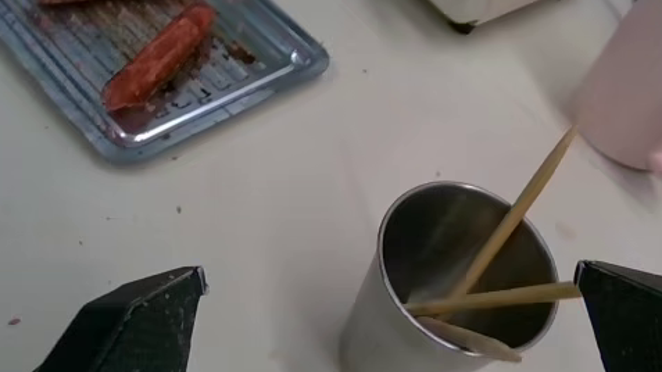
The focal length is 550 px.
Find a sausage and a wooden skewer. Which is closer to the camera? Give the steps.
Sausage: pixel (163, 56), depth ≈ 27.7 cm
Wooden skewer: pixel (437, 308), depth ≈ 19.1 cm
Compare the depths: 19.1 < 27.7
Answer: wooden skewer
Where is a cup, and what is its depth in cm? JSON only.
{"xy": [437, 225], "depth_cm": 20.6}
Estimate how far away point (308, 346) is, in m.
0.24
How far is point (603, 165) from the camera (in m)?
0.38
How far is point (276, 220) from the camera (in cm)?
27.5
